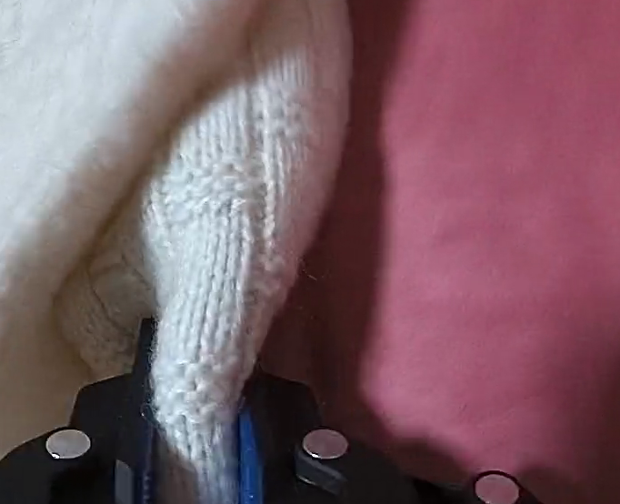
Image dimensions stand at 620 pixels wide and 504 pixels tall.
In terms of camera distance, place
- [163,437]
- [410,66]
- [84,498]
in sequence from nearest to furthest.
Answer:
[84,498] → [163,437] → [410,66]

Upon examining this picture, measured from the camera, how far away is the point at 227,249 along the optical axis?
0.109 meters

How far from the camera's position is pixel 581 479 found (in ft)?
0.285

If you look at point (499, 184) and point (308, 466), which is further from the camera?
point (499, 184)

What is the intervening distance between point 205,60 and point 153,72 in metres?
0.013

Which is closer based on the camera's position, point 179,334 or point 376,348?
point 179,334

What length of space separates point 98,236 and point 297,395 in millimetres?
61

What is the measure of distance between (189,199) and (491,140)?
68 mm

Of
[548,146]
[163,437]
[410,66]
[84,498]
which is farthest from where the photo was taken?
[410,66]

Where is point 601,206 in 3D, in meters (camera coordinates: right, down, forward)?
(0.059, -0.007, 0.100)

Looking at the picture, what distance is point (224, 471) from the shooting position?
9.2 cm

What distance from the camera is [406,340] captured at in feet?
0.389

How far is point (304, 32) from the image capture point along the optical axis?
0.424ft

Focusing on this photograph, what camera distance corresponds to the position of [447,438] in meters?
0.105

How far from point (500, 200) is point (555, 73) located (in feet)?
0.106

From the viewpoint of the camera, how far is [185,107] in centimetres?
12.3

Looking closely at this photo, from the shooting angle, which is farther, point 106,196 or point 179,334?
point 106,196

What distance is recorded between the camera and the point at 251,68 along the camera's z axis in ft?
0.408

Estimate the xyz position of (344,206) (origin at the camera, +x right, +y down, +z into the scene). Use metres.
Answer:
(0.009, -0.011, 0.140)

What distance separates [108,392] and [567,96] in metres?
0.111

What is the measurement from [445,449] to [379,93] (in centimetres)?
9.0

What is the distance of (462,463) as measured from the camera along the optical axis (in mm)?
102

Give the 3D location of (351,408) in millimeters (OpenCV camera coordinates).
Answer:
(10, 34, 121)
